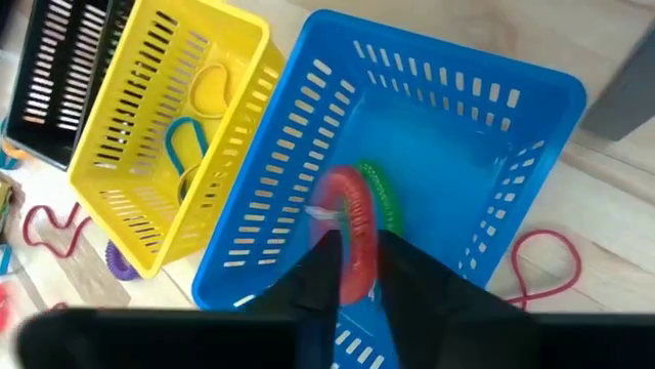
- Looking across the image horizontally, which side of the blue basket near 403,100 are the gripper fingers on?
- Left.
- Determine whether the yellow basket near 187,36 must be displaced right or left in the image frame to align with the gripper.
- Right.
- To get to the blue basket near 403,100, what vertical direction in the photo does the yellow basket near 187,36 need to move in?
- Down.
